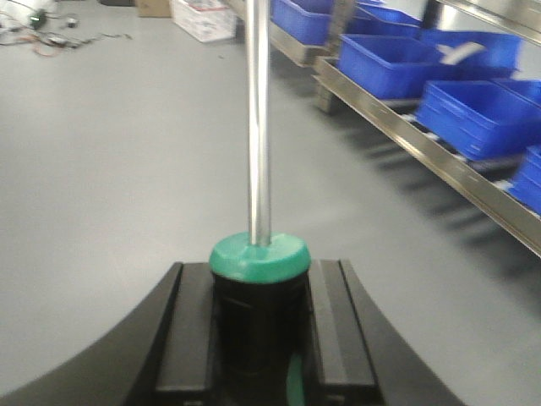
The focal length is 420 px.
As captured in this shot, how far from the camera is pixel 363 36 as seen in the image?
75.52 inches

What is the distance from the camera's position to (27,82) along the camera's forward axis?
88.84 inches

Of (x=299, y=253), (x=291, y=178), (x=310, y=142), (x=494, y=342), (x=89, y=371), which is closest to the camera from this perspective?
(x=89, y=371)

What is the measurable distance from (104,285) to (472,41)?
1.836 metres

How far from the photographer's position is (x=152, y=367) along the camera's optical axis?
0.077 meters

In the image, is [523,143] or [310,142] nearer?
[523,143]

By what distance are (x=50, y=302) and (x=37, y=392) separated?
140.5 cm

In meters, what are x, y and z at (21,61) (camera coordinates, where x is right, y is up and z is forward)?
(-1.375, 0.705, 2.428)

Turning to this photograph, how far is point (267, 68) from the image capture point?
0.112 meters

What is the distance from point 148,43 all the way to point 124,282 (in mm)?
1915

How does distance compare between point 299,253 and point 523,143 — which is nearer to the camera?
point 299,253

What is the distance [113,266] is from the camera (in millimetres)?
1408

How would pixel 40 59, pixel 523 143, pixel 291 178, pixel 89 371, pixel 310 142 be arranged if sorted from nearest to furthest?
pixel 89 371, pixel 523 143, pixel 291 178, pixel 310 142, pixel 40 59

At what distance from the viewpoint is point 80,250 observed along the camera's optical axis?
4.750ft

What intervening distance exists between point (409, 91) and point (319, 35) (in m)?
0.595

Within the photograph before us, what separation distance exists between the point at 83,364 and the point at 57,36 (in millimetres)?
3104

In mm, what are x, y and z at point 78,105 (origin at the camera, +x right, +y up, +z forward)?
(-923, 398, 2133)

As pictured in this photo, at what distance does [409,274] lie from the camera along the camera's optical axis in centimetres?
151.1

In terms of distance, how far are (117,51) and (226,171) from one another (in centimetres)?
134.9

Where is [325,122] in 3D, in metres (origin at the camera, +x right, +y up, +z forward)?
(0.346, 0.332, 2.253)

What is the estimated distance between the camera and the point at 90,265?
140.5 cm

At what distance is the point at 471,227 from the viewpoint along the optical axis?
1.726m
